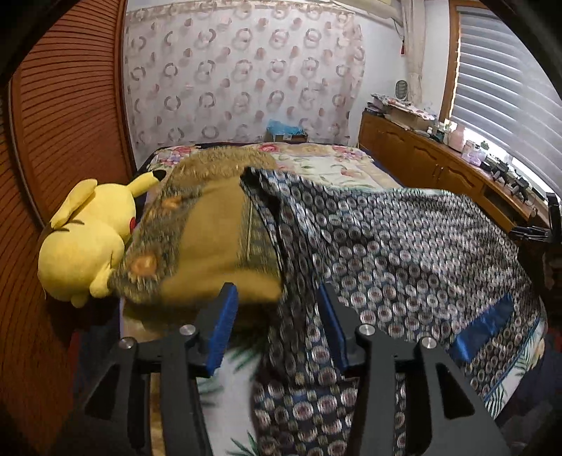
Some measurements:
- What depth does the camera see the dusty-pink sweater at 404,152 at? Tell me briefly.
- No dusty-pink sweater in view, so I can't say.
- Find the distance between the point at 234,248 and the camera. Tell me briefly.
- It's roughly 17.1 centimeters from the lens.
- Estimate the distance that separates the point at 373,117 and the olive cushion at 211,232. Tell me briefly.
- Around 226.6 centimeters, point to point.
